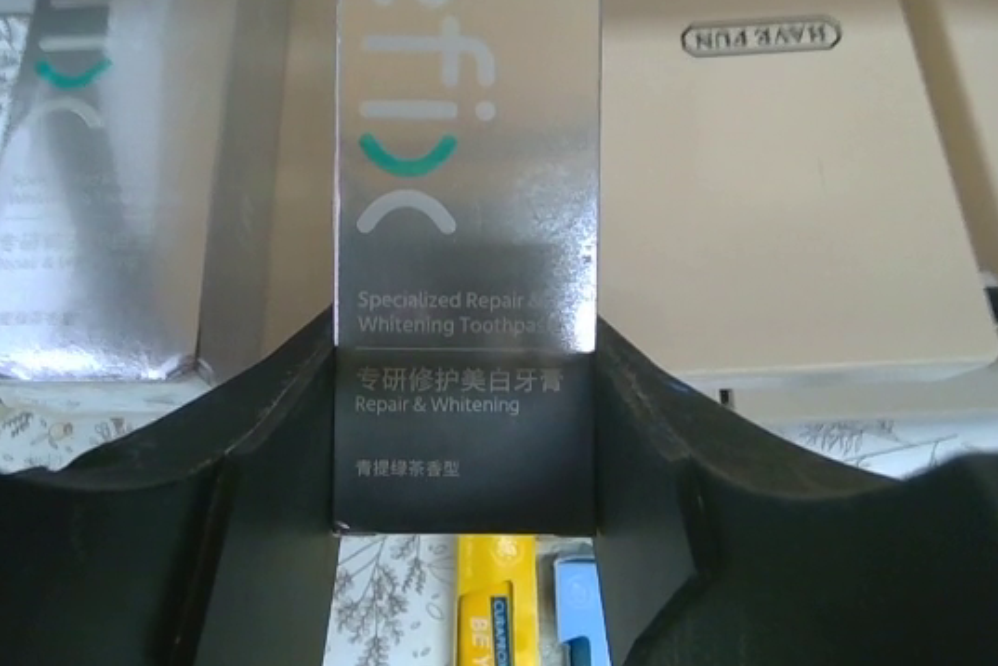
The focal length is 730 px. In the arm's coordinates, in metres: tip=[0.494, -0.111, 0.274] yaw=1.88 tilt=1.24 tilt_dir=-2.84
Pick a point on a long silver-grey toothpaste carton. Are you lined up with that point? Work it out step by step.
Long silver-grey toothpaste carton: at (118, 294)
Spot straight below the gripper: (465, 323)
Gap right in the picture ≈ -0.061 m
Gap up in the picture ≈ -0.001 m
Picture right, in the arm's axes = (cos(yaw), sin(yaw)) = (cos(1.88), sin(1.88)) = (-0.304, 0.953)
Picture up, in the arm's axes = (-sin(yaw), cos(yaw)) = (-0.953, -0.304)
Move = gap right × picture right + gap up × picture up = -0.061 × (-0.304, 0.953) + (-0.001) × (-0.953, -0.304) = (0.019, -0.058) m
Target = tip + move = (0.494, -0.111) + (0.019, -0.058) = (0.513, -0.169) m
Distance to move = √(0.019² + (-0.058)²) = 0.061 m
Lined up (within 0.02 m)? 0.061 ≥ 0.02, so no
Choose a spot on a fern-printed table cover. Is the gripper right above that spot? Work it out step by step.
Fern-printed table cover: at (394, 586)
Spot straight below the gripper: (465, 323)
Gap right in the picture ≈ -0.033 m
Gap up in the picture ≈ -0.073 m
Picture right, in the arm's axes = (cos(yaw), sin(yaw)) = (cos(1.88), sin(1.88)) = (-0.304, 0.953)
Picture up, in the arm's axes = (-sin(yaw), cos(yaw)) = (-0.953, -0.304)
Move = gap right × picture right + gap up × picture up = -0.033 × (-0.304, 0.953) + (-0.073) × (-0.953, -0.304) = (0.080, -0.009) m
Target = tip + move = (0.494, -0.111) + (0.080, -0.009) = (0.574, -0.120) m
Distance to move = √(0.080² + (-0.009)²) = 0.081 m
Lined up (within 0.02 m)? 0.081 ≥ 0.02, so no
